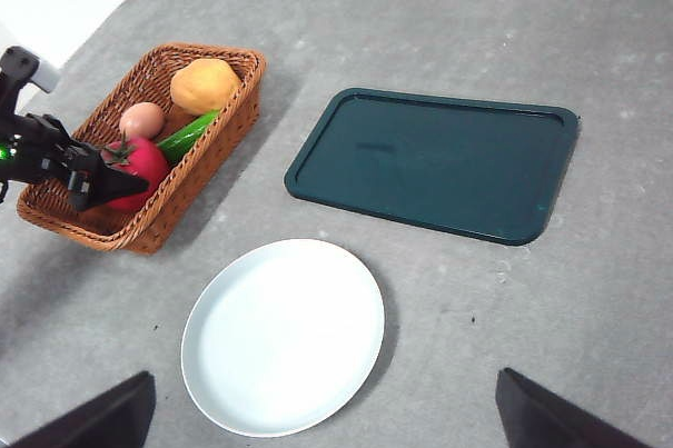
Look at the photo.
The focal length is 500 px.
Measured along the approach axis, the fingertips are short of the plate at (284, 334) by 29.0 cm.
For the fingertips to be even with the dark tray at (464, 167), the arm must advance 38.8 cm.
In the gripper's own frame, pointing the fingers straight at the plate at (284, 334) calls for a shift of 3.8 cm to the left and 14.7 cm down.
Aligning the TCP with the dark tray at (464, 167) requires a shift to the right.
